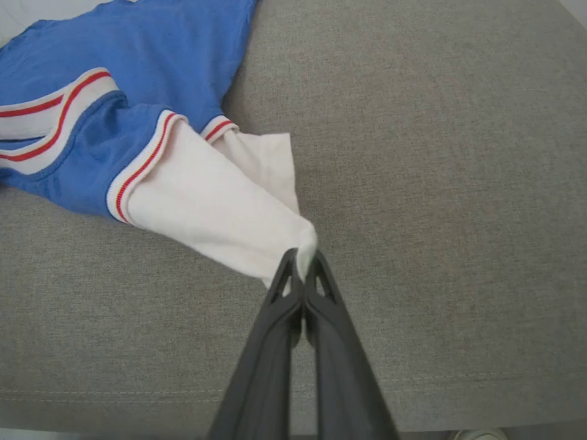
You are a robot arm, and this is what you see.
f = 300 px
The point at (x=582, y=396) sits 14.6 cm from the camera.
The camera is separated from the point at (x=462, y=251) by 18.1 cm.
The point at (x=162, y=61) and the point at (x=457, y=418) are 34.5 cm apart.
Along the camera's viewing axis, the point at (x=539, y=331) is 15.9 cm out.
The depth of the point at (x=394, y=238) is 19.0 cm.
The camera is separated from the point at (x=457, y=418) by 15.3 cm.
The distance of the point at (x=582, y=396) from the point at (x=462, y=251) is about 9.5 cm.
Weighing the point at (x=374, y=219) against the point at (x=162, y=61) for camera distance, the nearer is the point at (x=374, y=219).
